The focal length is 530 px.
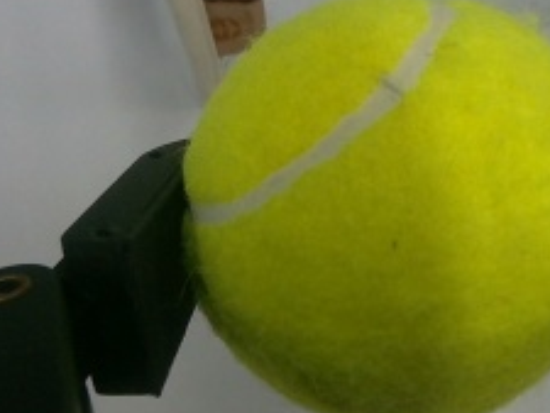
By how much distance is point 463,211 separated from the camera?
64 millimetres

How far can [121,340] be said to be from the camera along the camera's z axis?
0.259 ft

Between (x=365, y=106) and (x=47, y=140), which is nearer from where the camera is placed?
(x=365, y=106)

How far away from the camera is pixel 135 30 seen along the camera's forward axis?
21.7cm

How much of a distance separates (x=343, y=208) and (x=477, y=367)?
0.027 meters

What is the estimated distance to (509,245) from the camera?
0.064 metres

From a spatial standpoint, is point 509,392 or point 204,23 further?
point 204,23

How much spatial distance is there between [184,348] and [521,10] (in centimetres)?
18.3

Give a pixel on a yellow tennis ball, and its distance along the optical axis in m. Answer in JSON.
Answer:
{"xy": [407, 208], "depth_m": 0.065}

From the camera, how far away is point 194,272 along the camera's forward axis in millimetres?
88

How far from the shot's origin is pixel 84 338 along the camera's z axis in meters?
0.080

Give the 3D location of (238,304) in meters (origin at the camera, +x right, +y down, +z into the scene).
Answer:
(-0.005, 0.014, 0.078)

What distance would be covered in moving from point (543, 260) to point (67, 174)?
0.605ft

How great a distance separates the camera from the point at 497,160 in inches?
2.54

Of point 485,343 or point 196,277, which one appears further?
point 196,277

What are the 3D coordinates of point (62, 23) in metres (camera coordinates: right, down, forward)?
(-0.084, -0.073, 0.221)

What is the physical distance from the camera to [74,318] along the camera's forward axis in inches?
3.01
